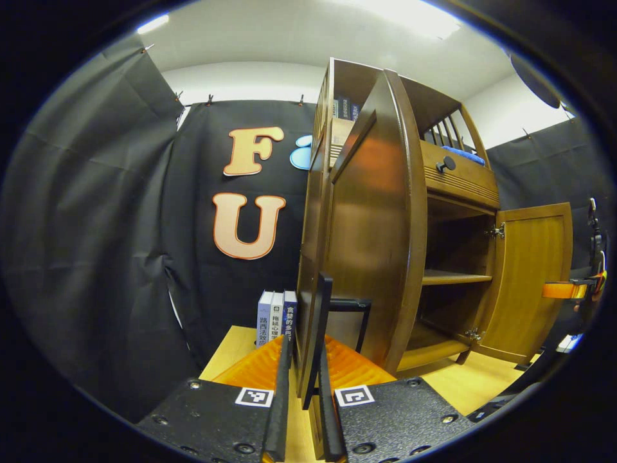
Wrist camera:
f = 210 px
distant one of the wooden counter at 226,357, the shoe cabinet at 452,186: the wooden counter
depth diff point 216,227 - point 412,229: 0.722 m
the wooden counter at 226,357 distance from the black handle at 320,321: 0.666 m
distance between the shoe cabinet at 452,186 and point 200,361: 1.401 m
nearer item, the black handle at 320,321 vs point 337,386: point 337,386
point 200,361 depth (from camera): 0.809 m
distance from camera to point 200,263: 0.840 m
